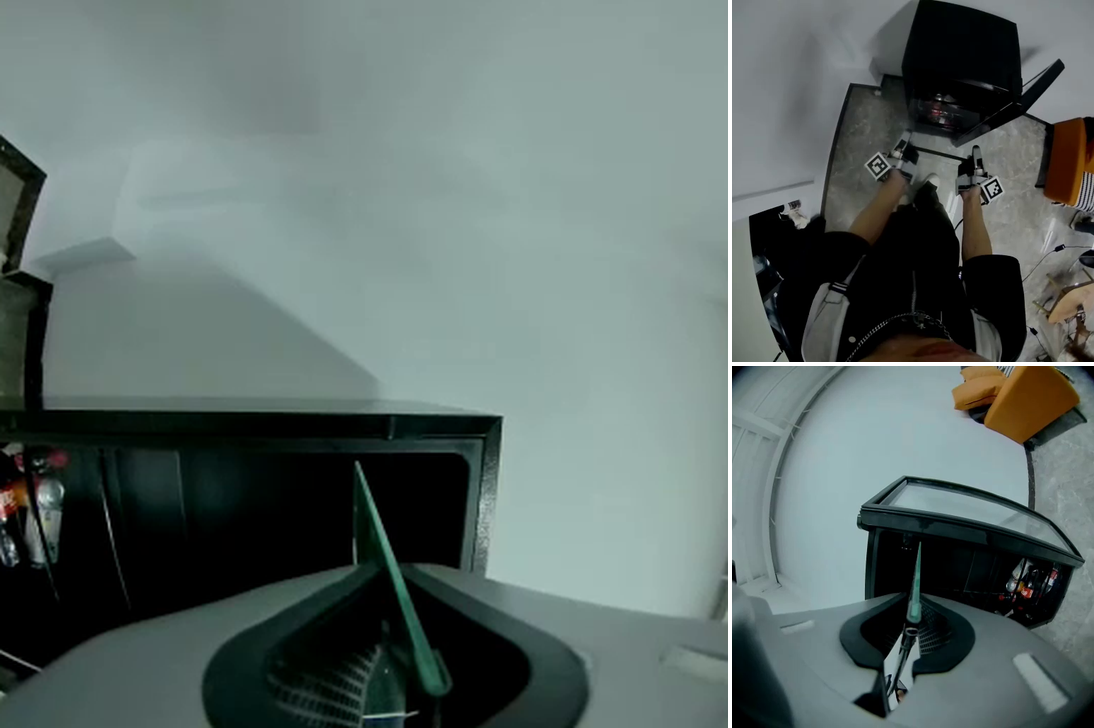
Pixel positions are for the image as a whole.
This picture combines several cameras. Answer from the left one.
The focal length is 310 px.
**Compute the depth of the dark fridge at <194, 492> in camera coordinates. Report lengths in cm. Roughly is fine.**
roughly 52 cm

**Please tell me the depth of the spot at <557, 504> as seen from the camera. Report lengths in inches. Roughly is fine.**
roughly 26 in

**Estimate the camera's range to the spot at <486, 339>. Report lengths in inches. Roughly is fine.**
roughly 28 in

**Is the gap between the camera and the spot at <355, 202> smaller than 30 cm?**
no

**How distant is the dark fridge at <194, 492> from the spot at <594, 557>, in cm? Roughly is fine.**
roughly 109 cm

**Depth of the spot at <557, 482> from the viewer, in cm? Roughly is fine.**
roughly 68 cm

